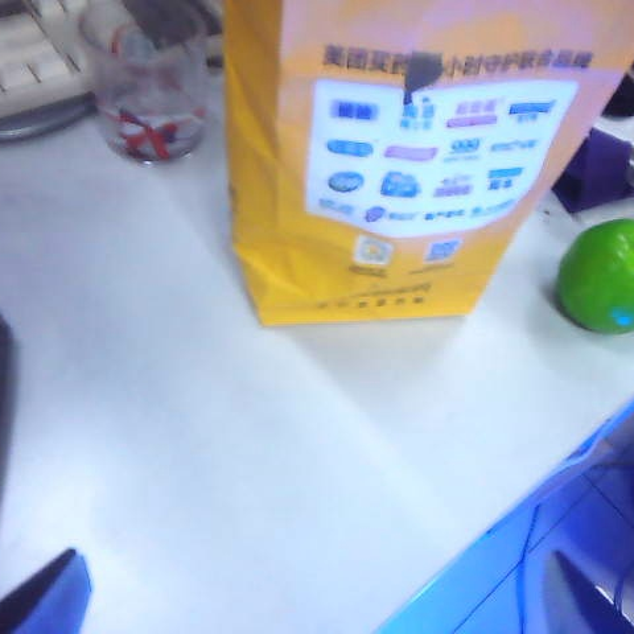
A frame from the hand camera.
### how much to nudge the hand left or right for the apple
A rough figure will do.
right 172 mm

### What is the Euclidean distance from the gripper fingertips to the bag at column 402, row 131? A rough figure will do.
199 mm

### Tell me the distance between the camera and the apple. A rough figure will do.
401 mm

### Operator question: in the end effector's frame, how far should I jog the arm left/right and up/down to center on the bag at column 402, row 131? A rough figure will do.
right 21 mm, up 26 mm

